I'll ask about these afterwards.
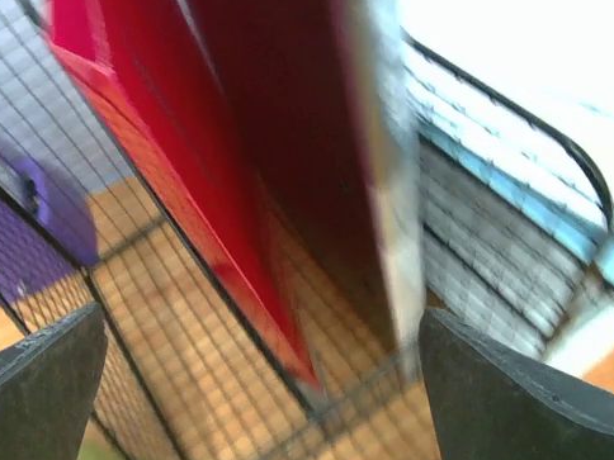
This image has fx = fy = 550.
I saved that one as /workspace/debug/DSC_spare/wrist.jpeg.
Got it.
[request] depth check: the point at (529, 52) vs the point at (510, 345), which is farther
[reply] the point at (510, 345)
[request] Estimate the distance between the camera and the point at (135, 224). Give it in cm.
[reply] 48.3 cm
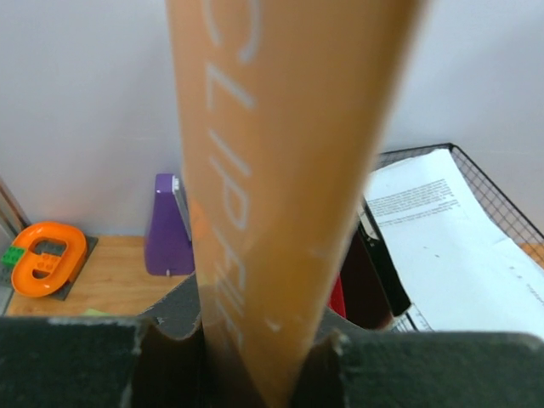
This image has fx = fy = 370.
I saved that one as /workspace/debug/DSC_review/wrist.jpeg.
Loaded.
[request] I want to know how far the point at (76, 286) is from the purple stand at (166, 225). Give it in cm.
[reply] 21.0 cm
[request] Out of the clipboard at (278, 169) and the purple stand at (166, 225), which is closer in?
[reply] the clipboard
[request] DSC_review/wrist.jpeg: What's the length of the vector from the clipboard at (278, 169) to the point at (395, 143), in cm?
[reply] 55.8 cm
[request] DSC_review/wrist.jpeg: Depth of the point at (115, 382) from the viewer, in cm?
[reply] 3.0 cm
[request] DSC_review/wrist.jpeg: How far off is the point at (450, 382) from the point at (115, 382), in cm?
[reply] 2.9 cm
